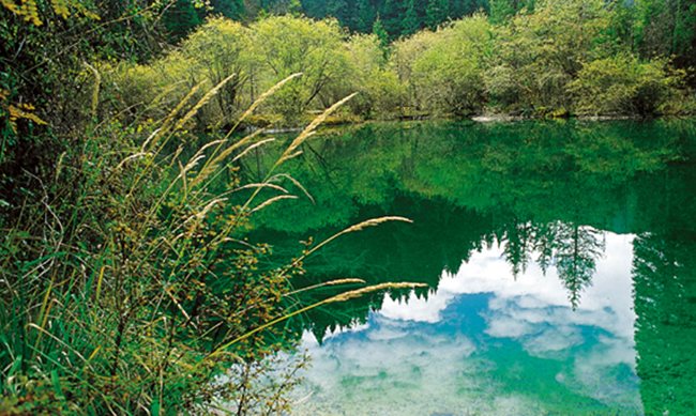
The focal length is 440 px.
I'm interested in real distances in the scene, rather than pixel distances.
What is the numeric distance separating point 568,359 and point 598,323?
819 millimetres

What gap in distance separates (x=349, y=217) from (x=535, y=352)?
5.11m

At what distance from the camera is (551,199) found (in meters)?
8.80

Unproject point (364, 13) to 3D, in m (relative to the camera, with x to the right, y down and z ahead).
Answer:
(2.93, -34.39, 77.94)

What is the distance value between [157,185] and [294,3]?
8512cm

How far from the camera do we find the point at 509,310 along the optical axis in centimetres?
430

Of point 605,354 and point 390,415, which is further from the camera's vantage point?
point 605,354

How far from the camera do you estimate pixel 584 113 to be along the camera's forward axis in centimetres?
2844

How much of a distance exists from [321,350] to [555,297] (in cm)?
250

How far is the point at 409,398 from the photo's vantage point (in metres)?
2.89

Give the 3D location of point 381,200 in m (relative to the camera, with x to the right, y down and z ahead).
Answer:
(0.74, -0.16, 9.67)

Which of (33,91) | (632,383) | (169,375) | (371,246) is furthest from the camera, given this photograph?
(371,246)

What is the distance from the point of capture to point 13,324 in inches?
54.4

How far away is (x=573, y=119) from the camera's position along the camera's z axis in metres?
28.2

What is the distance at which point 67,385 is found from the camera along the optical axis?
1416 mm

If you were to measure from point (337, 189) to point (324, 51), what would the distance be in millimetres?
23119

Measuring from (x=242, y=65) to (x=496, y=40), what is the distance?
22376 millimetres

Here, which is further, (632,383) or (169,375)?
(632,383)

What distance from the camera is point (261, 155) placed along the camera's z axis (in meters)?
19.7

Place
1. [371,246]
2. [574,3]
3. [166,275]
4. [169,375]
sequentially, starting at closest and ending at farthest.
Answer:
[169,375]
[166,275]
[371,246]
[574,3]

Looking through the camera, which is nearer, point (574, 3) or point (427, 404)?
point (427, 404)

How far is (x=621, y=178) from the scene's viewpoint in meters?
10.3

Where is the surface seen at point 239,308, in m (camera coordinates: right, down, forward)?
(-0.53, 0.49, 2.17)
